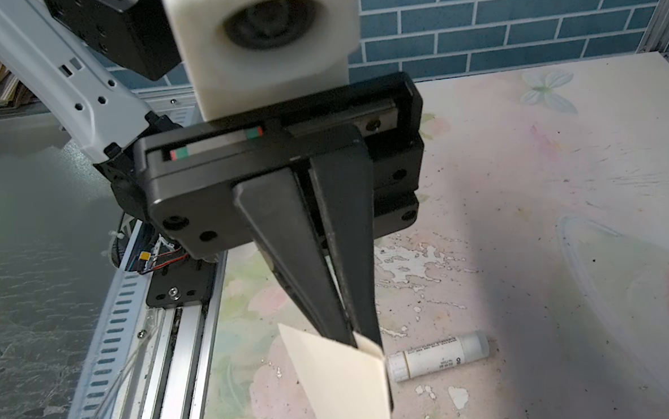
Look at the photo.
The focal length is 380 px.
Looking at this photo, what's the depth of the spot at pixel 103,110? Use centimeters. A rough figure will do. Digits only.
38
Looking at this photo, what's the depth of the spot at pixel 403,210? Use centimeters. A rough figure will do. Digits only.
18
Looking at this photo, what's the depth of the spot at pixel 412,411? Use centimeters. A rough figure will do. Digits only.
34
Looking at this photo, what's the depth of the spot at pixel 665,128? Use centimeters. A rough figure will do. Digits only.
50
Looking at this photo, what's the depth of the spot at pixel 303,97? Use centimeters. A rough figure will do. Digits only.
14
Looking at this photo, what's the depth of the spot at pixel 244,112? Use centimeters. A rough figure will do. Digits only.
14
